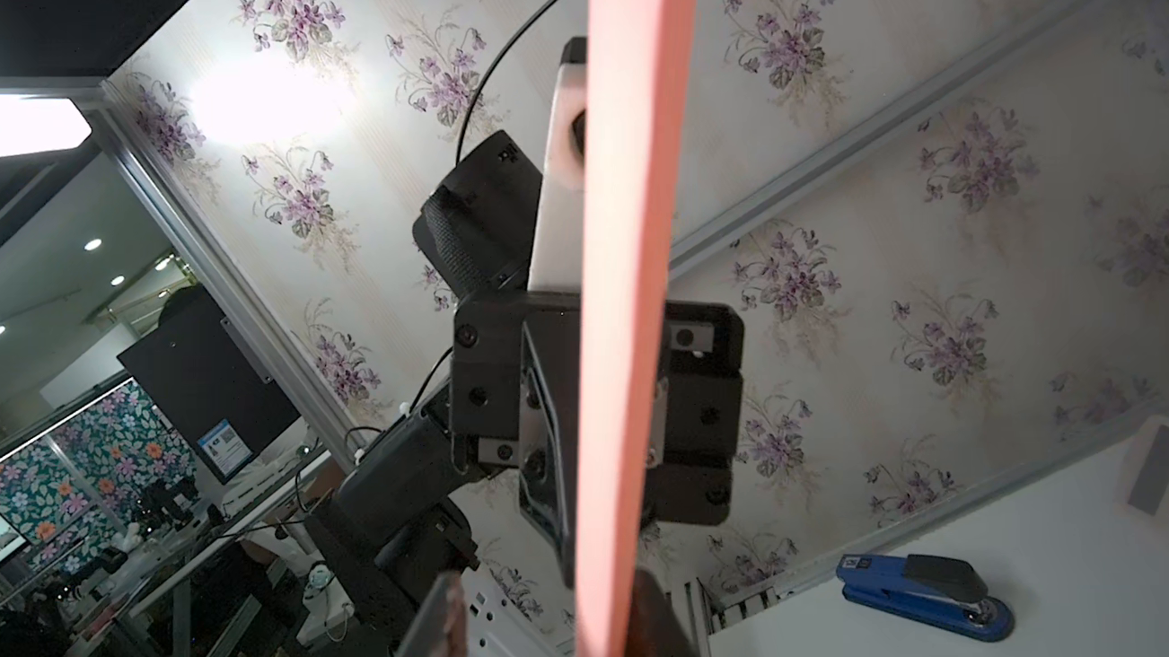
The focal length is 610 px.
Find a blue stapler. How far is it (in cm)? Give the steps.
Location: (925, 595)
Edges: (917, 621), (937, 555)
Apparent span = sqrt((937 - 917)**2 + (621 - 555)**2) = 69 px
Actual span ~ 6.9 cm
Distance from the camera = focal length * actual span / apparent span = 610 * 6.9 / 69 = 61.0 cm
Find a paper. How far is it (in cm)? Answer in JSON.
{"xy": [636, 97], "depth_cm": 5.8}
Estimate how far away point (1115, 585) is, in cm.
52.2
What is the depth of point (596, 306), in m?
0.070
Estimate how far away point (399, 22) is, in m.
0.693
